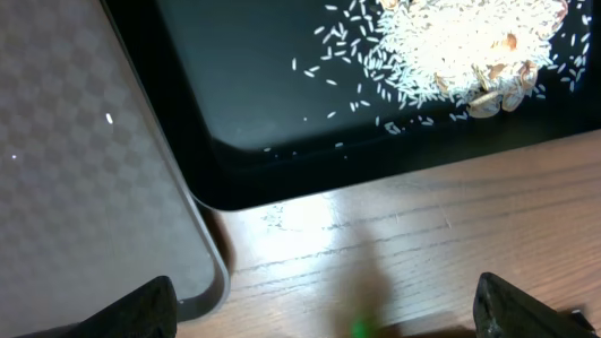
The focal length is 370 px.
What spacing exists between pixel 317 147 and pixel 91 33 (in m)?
0.158

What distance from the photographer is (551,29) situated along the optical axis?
214mm

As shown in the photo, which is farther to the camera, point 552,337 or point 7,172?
point 7,172

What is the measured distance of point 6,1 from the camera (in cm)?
22.5

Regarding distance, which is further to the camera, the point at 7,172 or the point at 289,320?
the point at 289,320

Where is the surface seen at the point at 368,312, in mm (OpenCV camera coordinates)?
(61, 128, 322)

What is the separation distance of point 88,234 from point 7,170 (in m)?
0.071

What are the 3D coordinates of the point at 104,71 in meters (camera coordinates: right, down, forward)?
(-0.124, -0.062, 0.239)

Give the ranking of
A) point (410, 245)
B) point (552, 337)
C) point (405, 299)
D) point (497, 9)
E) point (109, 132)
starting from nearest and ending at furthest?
point (552, 337) < point (497, 9) < point (109, 132) < point (410, 245) < point (405, 299)

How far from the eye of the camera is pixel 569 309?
0.314m

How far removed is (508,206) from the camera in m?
0.273

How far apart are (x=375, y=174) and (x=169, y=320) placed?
6.01 inches

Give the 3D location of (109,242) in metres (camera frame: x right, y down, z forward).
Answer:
(-0.151, 0.058, 0.296)

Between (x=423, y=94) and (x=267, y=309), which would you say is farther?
(x=267, y=309)

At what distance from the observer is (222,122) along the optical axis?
9.87 inches

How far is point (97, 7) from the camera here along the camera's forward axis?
224 millimetres

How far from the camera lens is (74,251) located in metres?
0.301

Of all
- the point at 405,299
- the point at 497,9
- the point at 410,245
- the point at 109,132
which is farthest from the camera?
the point at 405,299

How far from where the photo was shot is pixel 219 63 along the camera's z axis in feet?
0.769

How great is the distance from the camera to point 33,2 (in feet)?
0.737

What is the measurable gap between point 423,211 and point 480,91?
98mm

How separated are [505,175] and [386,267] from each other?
0.117m

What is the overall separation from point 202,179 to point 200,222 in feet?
0.163
